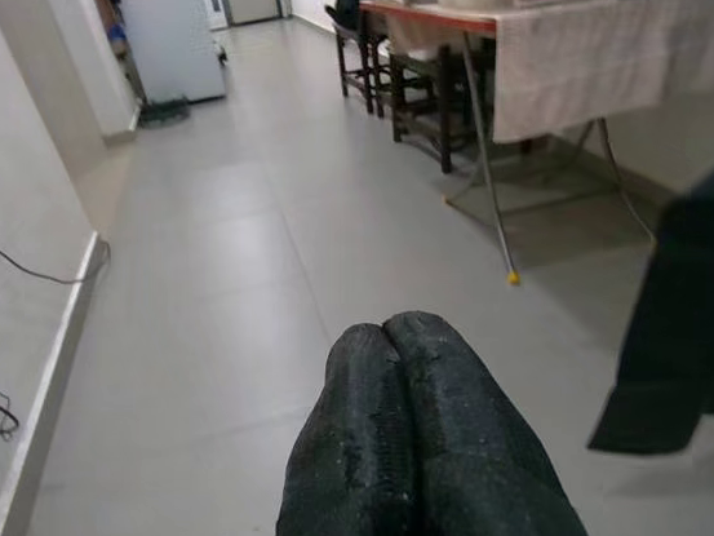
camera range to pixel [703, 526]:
804 mm
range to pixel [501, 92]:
964 mm
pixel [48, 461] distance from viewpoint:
1047 mm
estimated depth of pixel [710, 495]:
838 mm
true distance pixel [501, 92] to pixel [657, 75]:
347 mm
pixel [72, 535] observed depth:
915 mm
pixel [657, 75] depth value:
1045 mm
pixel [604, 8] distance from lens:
950 mm
